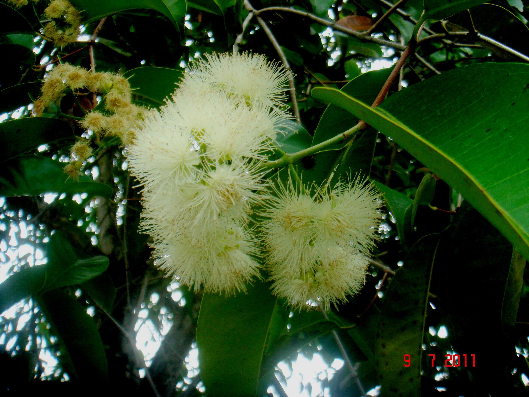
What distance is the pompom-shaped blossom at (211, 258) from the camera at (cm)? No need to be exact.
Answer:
Roughly 17 centimeters.
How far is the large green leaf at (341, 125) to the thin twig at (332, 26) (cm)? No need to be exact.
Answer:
Roughly 7 centimeters.
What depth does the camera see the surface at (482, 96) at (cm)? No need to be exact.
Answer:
Roughly 12 centimeters.
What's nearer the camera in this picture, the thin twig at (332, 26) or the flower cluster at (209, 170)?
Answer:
The flower cluster.
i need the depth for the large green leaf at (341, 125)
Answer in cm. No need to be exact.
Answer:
Roughly 19 centimeters.
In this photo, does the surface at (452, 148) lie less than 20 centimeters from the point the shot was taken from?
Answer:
Yes.
